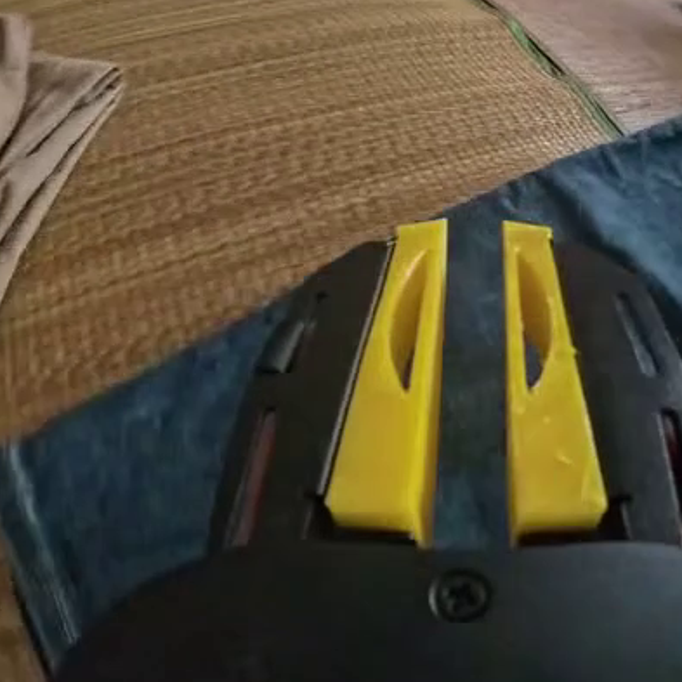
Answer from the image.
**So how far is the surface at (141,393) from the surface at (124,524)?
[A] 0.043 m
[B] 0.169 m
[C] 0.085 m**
[C]

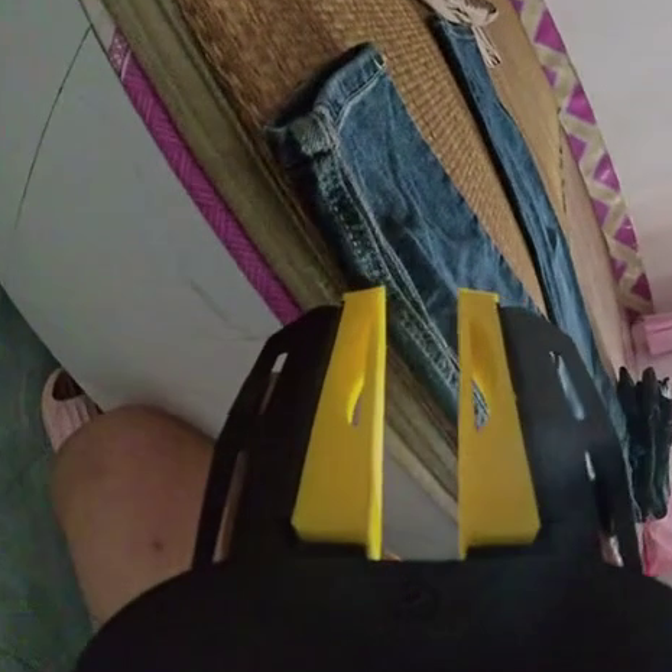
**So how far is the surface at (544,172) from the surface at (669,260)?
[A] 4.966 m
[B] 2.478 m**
[B]

